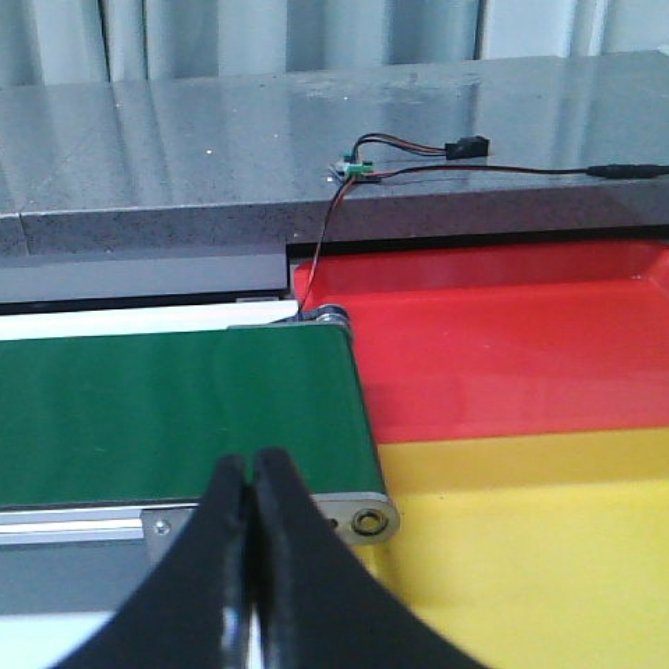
Q: need to line up on the yellow tray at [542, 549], how much each way
Reply in plain English.
A: 152 mm to the right and 166 mm down to line up with the yellow tray.
Q: How deep is the yellow tray relative to the fingertips, in the gripper's pointing direction? Tell me briefly.
A: Close to 192 mm.
